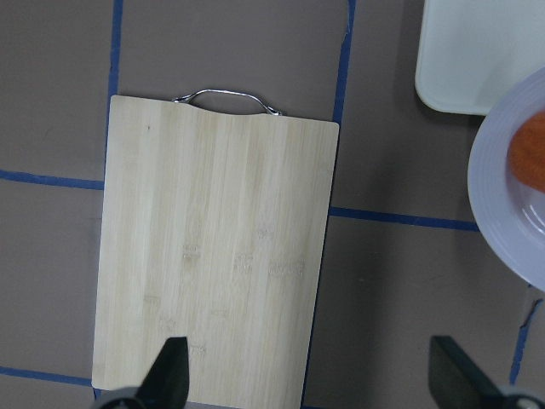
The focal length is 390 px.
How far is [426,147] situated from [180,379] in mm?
368

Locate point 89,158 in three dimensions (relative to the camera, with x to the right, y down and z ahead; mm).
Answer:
(-204, -53, 436)

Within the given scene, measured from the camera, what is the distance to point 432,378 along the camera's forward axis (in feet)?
0.47

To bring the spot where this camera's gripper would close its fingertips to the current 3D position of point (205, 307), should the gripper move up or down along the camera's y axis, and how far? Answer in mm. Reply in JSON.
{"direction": "down", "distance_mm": 55}

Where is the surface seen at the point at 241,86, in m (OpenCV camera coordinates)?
(-0.036, -0.128, 0.422)

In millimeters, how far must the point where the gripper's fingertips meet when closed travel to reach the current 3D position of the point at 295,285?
278

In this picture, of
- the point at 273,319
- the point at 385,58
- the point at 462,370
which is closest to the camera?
the point at 462,370

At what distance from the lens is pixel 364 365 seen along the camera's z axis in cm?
45.7

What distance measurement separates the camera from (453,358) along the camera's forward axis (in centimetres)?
12.7

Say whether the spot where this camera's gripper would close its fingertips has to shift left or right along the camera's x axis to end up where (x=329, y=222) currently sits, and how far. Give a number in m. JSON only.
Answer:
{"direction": "right", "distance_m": 0.049}

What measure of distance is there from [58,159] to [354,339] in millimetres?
390

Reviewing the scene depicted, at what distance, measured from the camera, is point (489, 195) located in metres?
0.36

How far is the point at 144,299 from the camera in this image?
1.451 ft

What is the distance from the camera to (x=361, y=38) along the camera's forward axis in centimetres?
41.3

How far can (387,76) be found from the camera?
1.365 feet

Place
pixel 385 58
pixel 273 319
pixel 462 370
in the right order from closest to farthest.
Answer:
pixel 462 370
pixel 385 58
pixel 273 319

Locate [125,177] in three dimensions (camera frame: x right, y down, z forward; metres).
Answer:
(-0.160, -0.031, 0.424)

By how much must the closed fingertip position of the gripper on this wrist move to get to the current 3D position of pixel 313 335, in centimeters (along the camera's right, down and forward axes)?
(3.2, 9.1, 29.4)

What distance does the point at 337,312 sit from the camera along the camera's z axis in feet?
1.48

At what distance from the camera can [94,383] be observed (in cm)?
45.9

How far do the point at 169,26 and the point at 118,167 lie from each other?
158mm

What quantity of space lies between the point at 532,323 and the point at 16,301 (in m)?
0.59

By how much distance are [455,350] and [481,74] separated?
14.55 inches

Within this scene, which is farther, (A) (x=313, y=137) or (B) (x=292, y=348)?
(B) (x=292, y=348)

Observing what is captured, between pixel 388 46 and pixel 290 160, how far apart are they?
6.16 inches

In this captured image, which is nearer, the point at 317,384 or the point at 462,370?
the point at 462,370

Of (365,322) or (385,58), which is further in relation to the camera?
(365,322)
